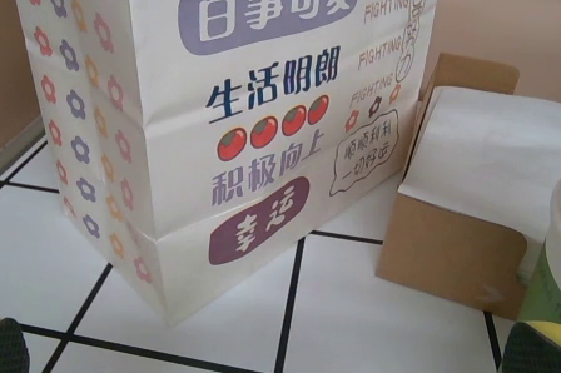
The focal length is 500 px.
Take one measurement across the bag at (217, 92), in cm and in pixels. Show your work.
True span ≈ 22.6 cm
Opposite edges: (36, 92), (417, 92)
Span in the image = 417 - 36 = 381 px
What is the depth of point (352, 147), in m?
0.28
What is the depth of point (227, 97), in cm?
19.2
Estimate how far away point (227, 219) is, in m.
0.23
